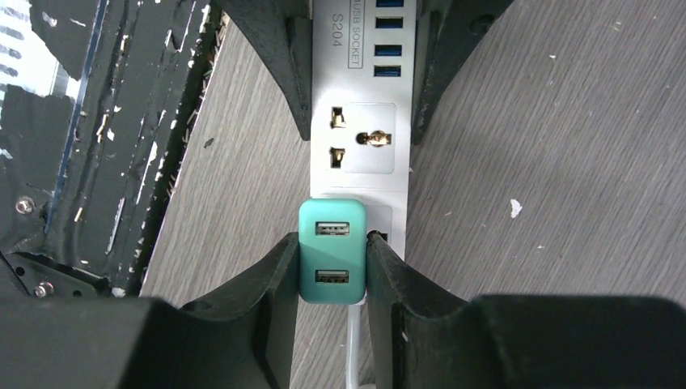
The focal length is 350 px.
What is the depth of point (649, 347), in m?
0.03
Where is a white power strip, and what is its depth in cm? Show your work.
Location: (363, 30)
Edge pixels: (312, 127), (410, 128)
Size in the image = √((410 - 312)² + (128 - 127)²) = 98 px
Real size ≈ 4.8 cm
Depth = focal length × real size / size in the image = 350 × 4.8 / 98 = 17.1 cm
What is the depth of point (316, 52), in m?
0.17
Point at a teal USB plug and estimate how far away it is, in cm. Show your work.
Location: (332, 218)
Edge pixels: (332, 198), (332, 303)
Size in the image = 303 - 198 = 105 px
Real size ≈ 3.9 cm
Depth = focal length × real size / size in the image = 350 × 3.9 / 105 = 13.0 cm
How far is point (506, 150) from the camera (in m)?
0.19
